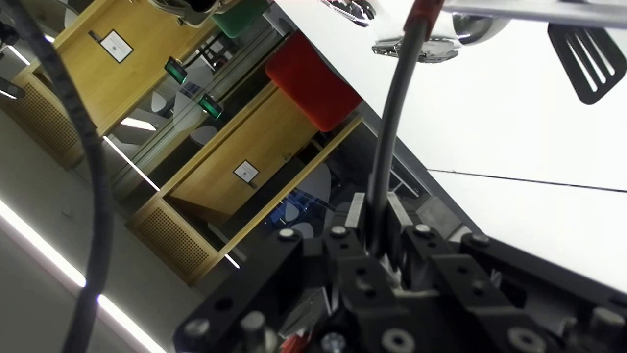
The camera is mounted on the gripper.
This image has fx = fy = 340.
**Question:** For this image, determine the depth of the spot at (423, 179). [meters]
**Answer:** It's 3.853 meters away.

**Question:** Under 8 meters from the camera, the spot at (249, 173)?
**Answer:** yes

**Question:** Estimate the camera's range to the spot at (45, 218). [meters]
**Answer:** Around 3.074 meters.

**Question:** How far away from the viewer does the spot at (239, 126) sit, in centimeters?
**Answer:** 398.4 centimeters.

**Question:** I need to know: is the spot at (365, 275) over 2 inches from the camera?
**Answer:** yes

